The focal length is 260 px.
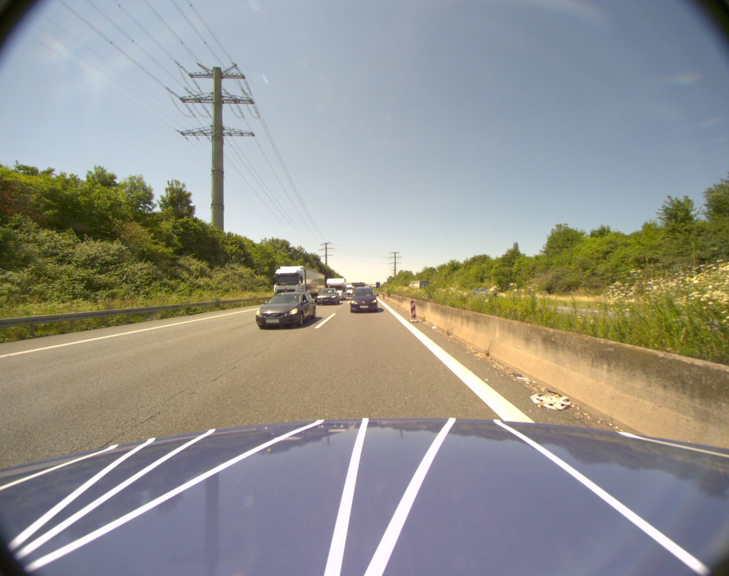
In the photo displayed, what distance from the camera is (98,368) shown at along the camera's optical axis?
5.81m

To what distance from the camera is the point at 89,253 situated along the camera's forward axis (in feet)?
56.7

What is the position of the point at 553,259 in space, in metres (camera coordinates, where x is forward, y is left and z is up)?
(39.05, -28.60, 4.73)

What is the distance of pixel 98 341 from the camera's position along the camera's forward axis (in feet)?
30.6

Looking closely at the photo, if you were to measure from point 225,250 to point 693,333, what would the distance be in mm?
47411

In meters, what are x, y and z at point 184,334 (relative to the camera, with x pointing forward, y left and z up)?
(10.31, 7.29, -1.75)

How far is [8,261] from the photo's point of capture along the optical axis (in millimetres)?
13818

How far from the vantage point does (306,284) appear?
1058 inches

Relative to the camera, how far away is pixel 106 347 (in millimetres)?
8216

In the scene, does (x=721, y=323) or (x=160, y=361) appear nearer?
(x=721, y=323)

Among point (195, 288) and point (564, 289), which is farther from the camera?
point (564, 289)

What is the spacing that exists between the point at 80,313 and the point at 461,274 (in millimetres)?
73871

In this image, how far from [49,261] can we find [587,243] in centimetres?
5085

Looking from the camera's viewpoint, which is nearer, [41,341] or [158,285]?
[41,341]

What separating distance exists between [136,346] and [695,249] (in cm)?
3729

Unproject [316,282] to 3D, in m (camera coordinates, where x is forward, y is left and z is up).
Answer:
(32.75, 6.33, 1.11)

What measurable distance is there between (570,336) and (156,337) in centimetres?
1265

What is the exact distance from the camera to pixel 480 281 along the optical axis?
59.7 m

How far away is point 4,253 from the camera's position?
14369 mm

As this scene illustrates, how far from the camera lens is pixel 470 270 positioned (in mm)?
66504

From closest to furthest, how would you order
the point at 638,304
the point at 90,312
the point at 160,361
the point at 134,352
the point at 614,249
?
1. the point at 638,304
2. the point at 160,361
3. the point at 134,352
4. the point at 90,312
5. the point at 614,249

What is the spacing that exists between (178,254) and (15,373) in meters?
32.0

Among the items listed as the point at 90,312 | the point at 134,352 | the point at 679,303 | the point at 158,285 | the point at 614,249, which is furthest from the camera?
the point at 614,249
